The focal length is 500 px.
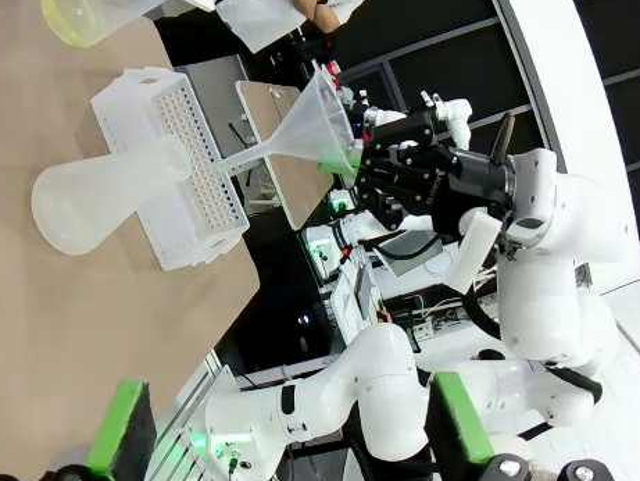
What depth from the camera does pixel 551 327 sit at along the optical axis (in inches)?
20.20

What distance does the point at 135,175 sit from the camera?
1.513 ft

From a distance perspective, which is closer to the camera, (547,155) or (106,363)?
(547,155)

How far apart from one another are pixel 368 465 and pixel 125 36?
7.455 ft

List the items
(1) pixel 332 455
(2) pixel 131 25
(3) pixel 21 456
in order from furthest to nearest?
(1) pixel 332 455
(2) pixel 131 25
(3) pixel 21 456

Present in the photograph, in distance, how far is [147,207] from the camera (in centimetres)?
65.8

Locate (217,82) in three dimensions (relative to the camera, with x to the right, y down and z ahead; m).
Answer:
(-0.784, -1.222, 3.708)

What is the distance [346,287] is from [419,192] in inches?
64.49

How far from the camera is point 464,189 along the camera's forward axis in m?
0.449

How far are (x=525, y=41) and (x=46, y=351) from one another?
4.341 meters

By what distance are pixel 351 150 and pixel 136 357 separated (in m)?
0.347

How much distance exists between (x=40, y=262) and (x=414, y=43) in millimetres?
4337

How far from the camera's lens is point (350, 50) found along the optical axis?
4.347 m

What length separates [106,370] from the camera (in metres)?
0.501

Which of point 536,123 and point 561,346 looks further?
point 536,123

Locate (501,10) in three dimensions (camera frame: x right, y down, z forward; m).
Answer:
(1.619, -2.019, 3.928)

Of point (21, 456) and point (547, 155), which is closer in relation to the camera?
point (21, 456)

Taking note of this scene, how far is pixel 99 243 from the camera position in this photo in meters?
0.517

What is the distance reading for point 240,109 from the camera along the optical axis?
399.5 cm

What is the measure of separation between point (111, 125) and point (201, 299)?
0.297 meters

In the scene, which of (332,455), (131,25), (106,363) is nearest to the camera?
(106,363)

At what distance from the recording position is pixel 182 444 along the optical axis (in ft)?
2.592

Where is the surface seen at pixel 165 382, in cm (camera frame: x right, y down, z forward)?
(-19.4, 18.0, 59.9)
